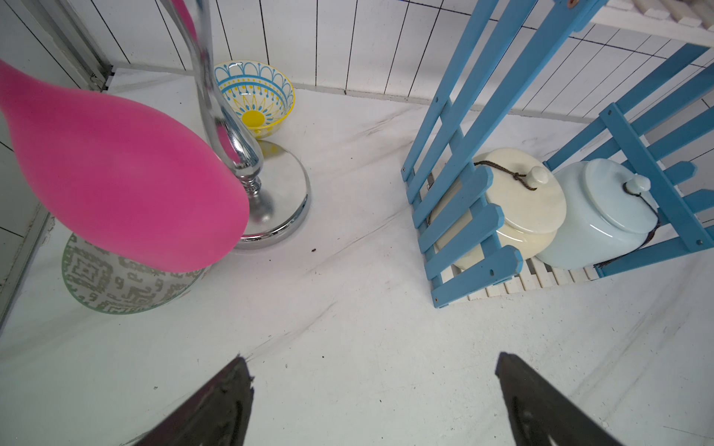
Are my finger tips less than 20 centimetres off from the green-patterned cup at (115, 277)? Answer: nope
Are my finger tips less than 30 centimetres off from the pink goblet at (115, 173)? Answer: yep
Are my finger tips less than 60 centimetres off from the blue-and-yellow patterned bowl at (253, 96)? Answer: yep
